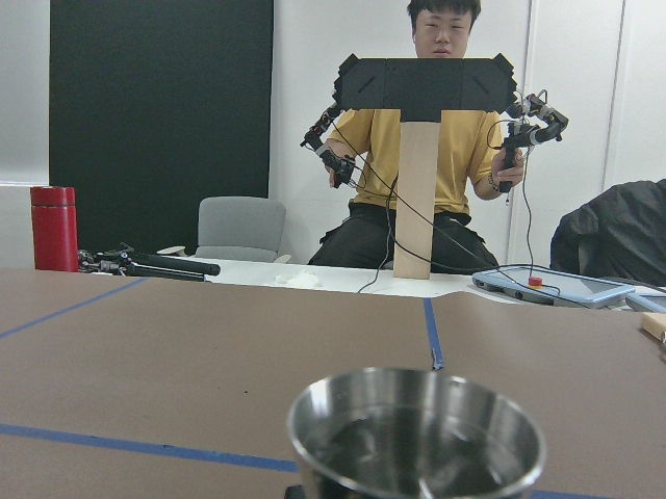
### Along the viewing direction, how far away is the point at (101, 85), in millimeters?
2413

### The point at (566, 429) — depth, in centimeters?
32.0

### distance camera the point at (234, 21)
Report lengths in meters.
2.333

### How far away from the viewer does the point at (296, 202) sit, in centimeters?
256.3

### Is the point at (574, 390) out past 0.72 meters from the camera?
no

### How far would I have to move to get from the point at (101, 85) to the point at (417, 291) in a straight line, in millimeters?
2092

